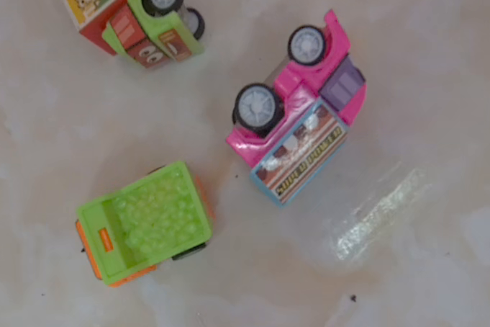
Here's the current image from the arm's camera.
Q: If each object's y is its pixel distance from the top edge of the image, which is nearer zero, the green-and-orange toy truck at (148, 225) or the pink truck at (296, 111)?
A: the pink truck
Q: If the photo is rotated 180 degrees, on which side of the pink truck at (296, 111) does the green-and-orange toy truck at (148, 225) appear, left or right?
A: right
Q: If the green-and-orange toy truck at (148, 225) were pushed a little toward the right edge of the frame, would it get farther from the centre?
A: no
